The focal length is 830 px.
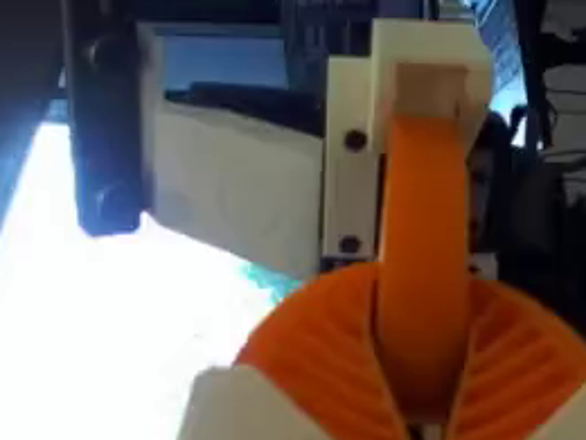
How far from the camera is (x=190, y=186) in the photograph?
358 mm

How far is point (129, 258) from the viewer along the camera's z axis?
2902 millimetres

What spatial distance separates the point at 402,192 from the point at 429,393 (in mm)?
42

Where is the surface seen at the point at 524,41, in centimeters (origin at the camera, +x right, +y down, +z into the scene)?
(30.9, -23.9, 107.6)

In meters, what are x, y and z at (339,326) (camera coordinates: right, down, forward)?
(0.008, 0.019, 0.148)

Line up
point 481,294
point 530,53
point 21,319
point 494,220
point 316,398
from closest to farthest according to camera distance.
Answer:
point 316,398 → point 481,294 → point 494,220 → point 530,53 → point 21,319

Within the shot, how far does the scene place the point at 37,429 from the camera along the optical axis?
2530 mm

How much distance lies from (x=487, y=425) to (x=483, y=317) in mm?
28

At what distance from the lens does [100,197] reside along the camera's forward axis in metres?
0.371

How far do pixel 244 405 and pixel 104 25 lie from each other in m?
0.253

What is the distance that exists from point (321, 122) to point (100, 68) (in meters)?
0.092

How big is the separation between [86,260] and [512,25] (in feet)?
6.855

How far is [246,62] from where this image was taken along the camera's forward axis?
3659 mm

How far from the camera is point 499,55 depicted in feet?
3.844

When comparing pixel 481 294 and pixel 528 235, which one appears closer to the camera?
pixel 481 294

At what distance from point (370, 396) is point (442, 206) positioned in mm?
46

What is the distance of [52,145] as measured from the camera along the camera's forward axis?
3.172 meters

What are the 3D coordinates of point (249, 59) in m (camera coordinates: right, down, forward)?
(-0.183, -0.698, 3.666)

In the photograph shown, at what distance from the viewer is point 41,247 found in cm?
292.2

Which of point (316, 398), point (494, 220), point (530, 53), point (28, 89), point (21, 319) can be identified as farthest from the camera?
point (28, 89)

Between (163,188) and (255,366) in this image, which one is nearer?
(255,366)

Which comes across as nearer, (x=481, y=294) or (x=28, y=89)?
(x=481, y=294)

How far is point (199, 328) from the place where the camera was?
273.6 centimetres
